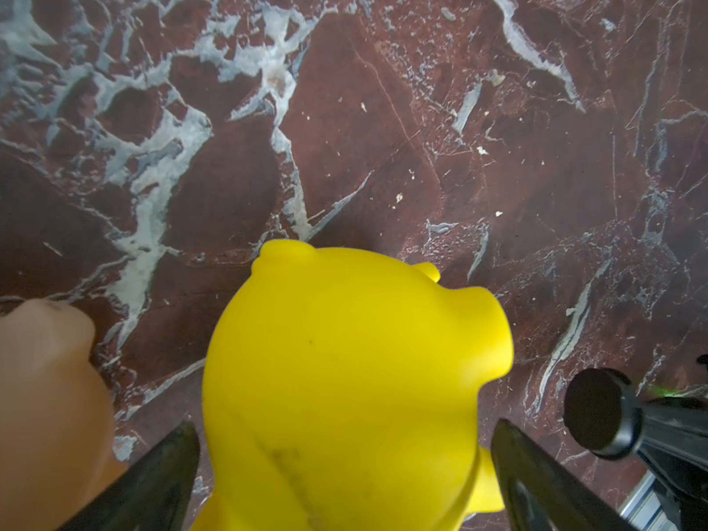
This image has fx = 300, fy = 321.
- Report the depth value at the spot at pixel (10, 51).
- Roughly 114 millimetres from the viewpoint.
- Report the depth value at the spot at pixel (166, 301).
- Roughly 143 millimetres from the viewpoint.
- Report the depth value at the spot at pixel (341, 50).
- Roughly 158 millimetres from the viewpoint.
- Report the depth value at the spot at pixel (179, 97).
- Roughly 136 millimetres from the viewpoint.
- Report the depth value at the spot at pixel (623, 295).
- Roughly 256 millimetres from the viewpoint.
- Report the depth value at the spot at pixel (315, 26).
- Roughly 153 millimetres from the viewpoint.
